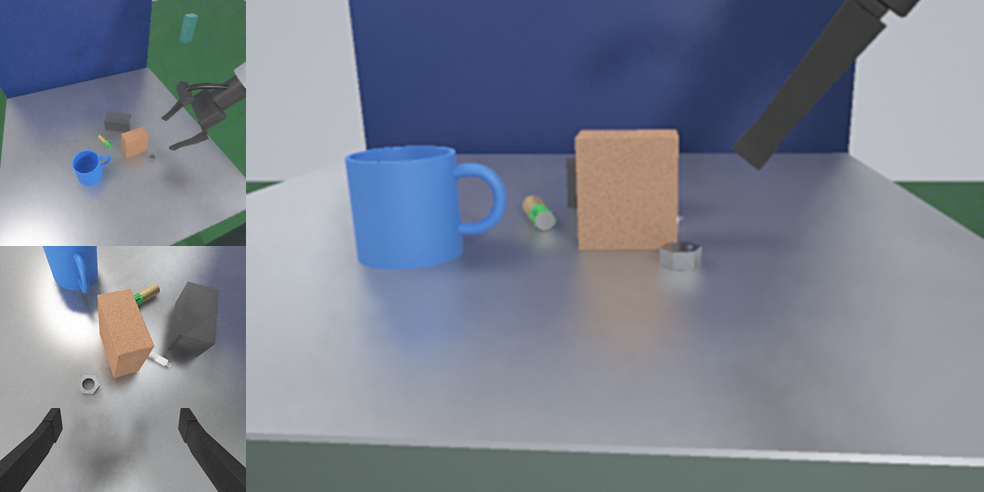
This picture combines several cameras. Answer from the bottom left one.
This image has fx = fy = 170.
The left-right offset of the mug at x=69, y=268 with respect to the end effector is 3.0 in to the left.
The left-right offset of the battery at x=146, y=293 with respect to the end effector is 1.7 in to the right.
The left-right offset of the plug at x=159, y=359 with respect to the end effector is 2.3 in to the right.
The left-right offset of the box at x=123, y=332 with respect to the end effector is 0.1 in to the right.
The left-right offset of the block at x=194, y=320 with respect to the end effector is 4.0 in to the right.
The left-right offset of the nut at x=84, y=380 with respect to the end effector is 2.0 in to the left.
